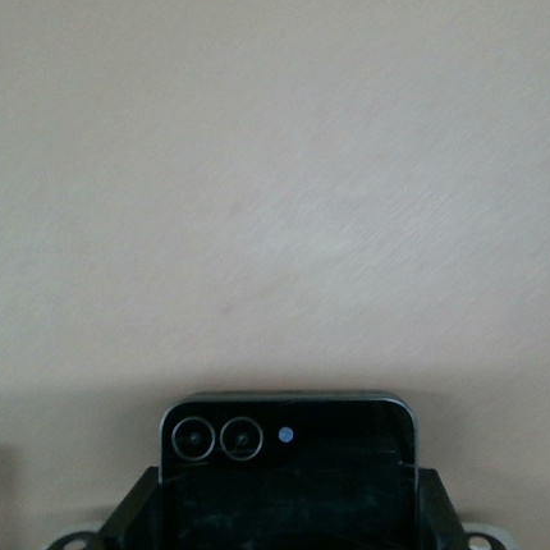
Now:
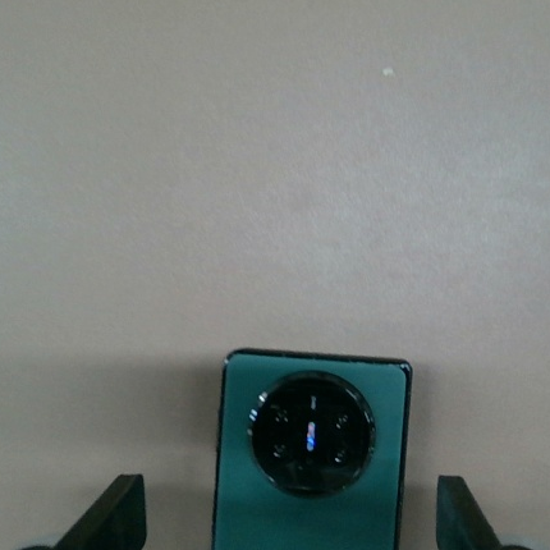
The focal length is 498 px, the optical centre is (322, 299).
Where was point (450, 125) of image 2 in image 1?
[2, 145]
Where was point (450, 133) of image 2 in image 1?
[3, 154]
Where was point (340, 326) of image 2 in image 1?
out of view
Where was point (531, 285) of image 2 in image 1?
[124, 327]
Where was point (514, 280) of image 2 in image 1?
[102, 323]
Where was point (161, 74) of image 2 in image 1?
out of view
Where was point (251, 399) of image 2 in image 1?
out of view
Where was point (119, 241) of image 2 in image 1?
out of view
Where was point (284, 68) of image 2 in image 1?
out of view
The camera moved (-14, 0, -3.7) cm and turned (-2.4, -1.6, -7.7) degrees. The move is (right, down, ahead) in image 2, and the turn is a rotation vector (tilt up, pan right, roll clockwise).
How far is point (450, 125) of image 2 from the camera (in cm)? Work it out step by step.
Same point in image 1: (2, 145)
Lens distortion: small
Without the rotation = (2, 145) rotated by (2.4, 1.6, 7.7) degrees = (41, 84)
Shift in x = 41 − 450 = -409 px
Pixels from centre = 41 − 322 = -281 px
Depth = (focal length × move right − pixels from centre × move ahead) / shift = (498 × (-14) − (-281) × (-3.7)) / (-409) = (-6972 − 1039.7) / (-409) = -8011.7 / (-409) = 19.6 cm
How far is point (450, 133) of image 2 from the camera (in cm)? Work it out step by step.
Same point in image 1: (3, 154)
Lens distortion: small
Without the rotation = (3, 154) rotated by (2.4, 1.6, 7.7) degrees = (41, 93)
Shift in x = 41 − 450 = -409 px
Pixels from centre = 41 − 322 = -281 px
Depth = (focal length × move right − pixels from centre × move ahead) / shift = (498 × (-14) − (-281) × (-3.7)) / (-409) = (-6972 − 1039.7) / (-409) = -8011.7 / (-409) = 19.6 cm
